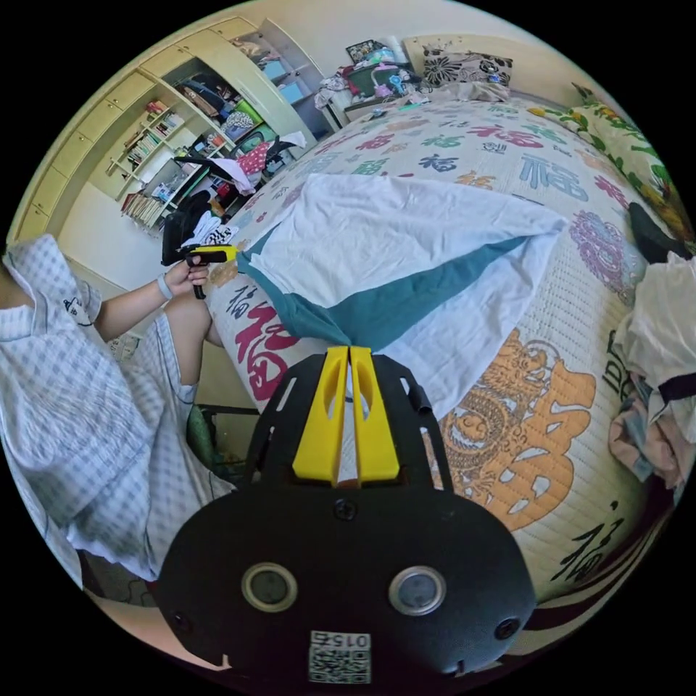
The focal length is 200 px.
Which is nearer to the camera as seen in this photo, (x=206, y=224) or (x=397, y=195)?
(x=397, y=195)

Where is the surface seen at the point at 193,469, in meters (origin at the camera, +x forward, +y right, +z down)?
(0.222, -0.234, 0.173)

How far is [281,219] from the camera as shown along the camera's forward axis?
38.2 centimetres

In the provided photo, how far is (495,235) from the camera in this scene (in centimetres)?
16.7

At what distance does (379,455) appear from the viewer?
0.063 metres

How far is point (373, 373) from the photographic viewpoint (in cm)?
9.7

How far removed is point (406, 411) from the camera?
0.256 feet

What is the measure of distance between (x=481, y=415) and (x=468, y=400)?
16 millimetres

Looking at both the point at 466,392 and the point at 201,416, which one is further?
the point at 201,416

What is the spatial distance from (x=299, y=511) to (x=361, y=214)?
33.1 cm

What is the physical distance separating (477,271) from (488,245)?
1.63 inches

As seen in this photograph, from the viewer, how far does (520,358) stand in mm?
130

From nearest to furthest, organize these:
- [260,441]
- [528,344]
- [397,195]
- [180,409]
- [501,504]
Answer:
[260,441] → [501,504] → [528,344] → [397,195] → [180,409]

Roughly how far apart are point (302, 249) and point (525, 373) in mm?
326

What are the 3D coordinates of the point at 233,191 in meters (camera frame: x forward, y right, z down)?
(1.612, -1.277, -1.786)

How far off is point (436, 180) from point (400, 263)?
0.186 meters

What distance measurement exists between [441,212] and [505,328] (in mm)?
170

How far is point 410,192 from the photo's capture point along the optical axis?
0.238m

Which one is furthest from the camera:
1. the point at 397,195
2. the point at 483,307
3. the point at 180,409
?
the point at 180,409

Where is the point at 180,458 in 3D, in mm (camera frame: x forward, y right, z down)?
(214, -250, 155)

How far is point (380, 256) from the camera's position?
8.67 inches

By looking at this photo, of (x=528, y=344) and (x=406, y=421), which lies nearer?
(x=406, y=421)

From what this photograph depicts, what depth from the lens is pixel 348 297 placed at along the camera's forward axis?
0.718 ft
